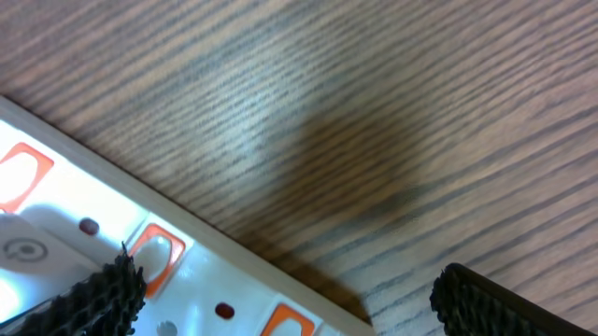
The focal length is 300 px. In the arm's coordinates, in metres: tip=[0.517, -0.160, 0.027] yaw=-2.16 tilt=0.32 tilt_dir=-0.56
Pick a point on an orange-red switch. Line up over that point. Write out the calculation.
Orange-red switch: pixel (155, 257)
Going straight down, the gripper lands at: (296, 244)
Offset right in the picture ≈ -0.048 m
Offset up in the picture ≈ 0.003 m
Picture right, in the arm's axes = (cos(yaw), sin(yaw)) = (cos(-2.16), sin(-2.16)) = (-0.556, -0.831)
Picture up, in the arm's axes = (-sin(yaw), cos(yaw)) = (0.831, -0.556)
Move = offset right · picture right + offset up · picture up = -0.048 · (-0.556, -0.831) + 0.003 · (0.831, -0.556) = (0.029, 0.038) m
Goal = tip + move = (0.517, -0.160) + (0.029, 0.038) = (0.546, -0.122) m
Length of the move = √(0.029² + 0.038²) = 0.048 m
Lined up already (within 0.02 m)? 0.048 ≥ 0.02, so no
